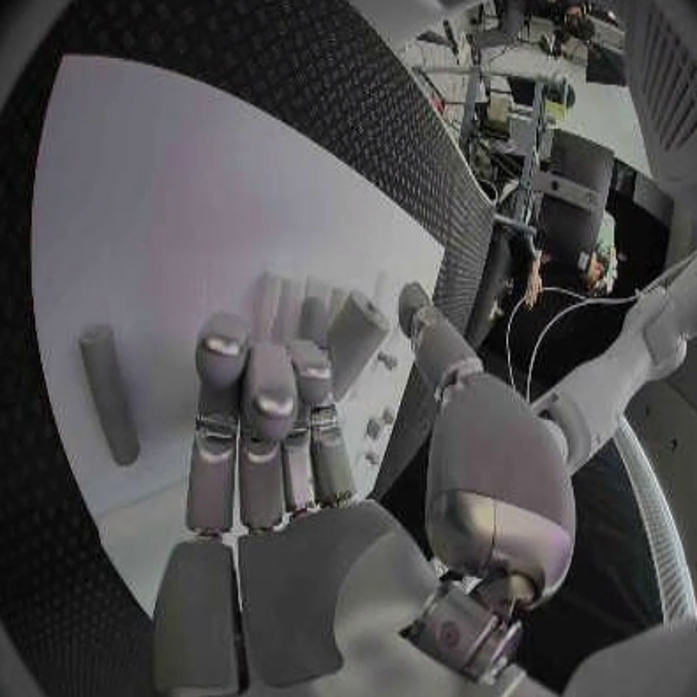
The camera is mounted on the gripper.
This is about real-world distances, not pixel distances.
What distance separates the spot at [392, 251] from the spot at [539, 191]?
=> Roughly 1147 mm.
camera to the spot at [166, 404] distance pls
=> Roughly 104 mm.
How far does the camera sit from the spot at [530, 216]?
=> Roughly 967 mm.
Along the viewing direction, how far away is the spot at [180, 367]?
=> Roughly 106 mm.
